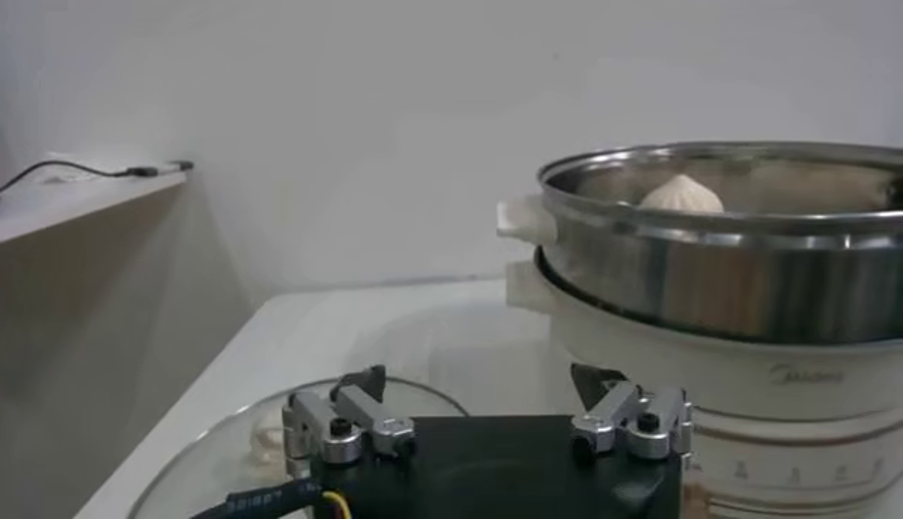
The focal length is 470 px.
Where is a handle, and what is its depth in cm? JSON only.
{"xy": [525, 222], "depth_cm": 34.9}
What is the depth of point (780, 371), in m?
0.260
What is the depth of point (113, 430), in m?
0.866
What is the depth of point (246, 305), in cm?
77.0
